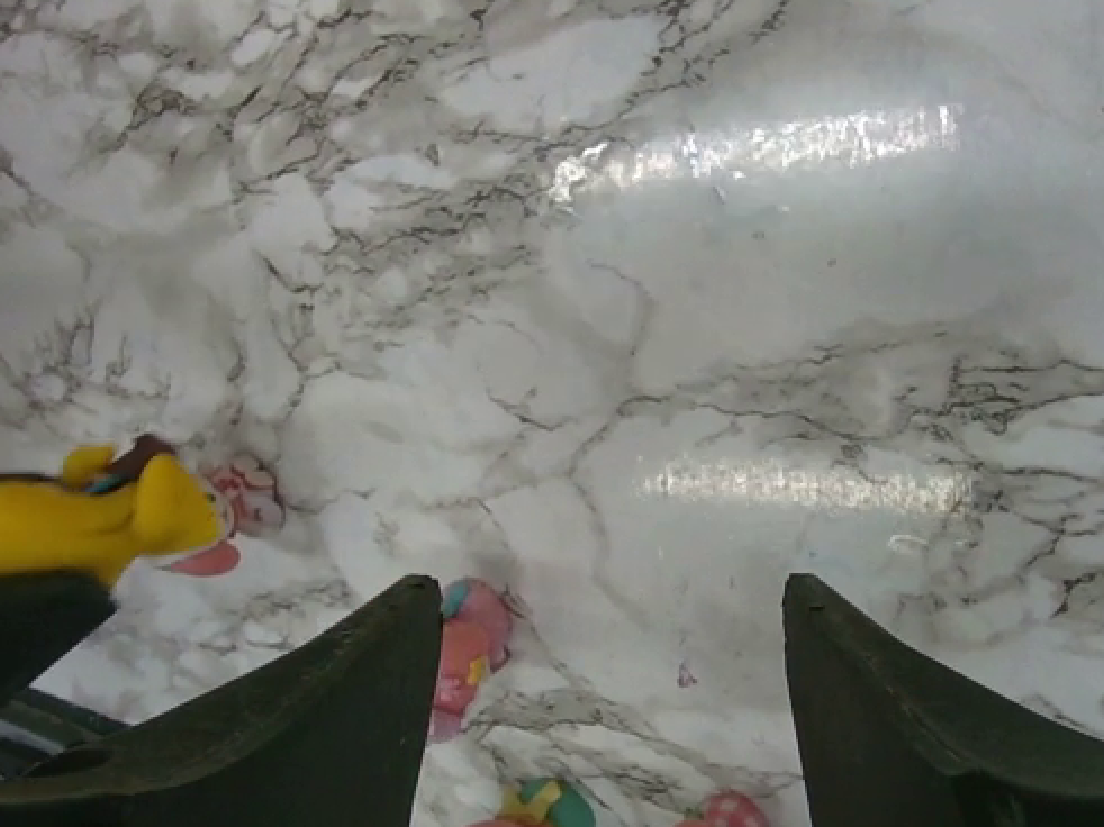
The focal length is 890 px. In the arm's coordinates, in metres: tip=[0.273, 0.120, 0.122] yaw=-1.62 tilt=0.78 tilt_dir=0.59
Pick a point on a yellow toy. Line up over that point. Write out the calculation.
Yellow toy: pixel (1, 529)
Spot straight below the gripper: (827, 456)
Offset right in the image ≈ -0.125 m
Offset up in the image ≈ 0.003 m
Image right, in the arm's axes = (cos(yaw), sin(yaw)) = (cos(-1.62), sin(-1.62)) = (-0.049, -0.999)
Image up, in the arm's axes = (-sin(yaw), cos(yaw)) = (0.999, -0.049)
Move = offset right × image right + offset up × image up = -0.125 × (-0.049, -0.999) + 0.003 × (0.999, -0.049) = (0.009, 0.125) m
Target = tip + move = (0.273, 0.120) + (0.009, 0.125) = (0.282, 0.245) m
Length of the move = √(0.009² + 0.125²) = 0.125 m
Lined up to begin with (within 0.02 m)? 0.125 ≥ 0.02, so no
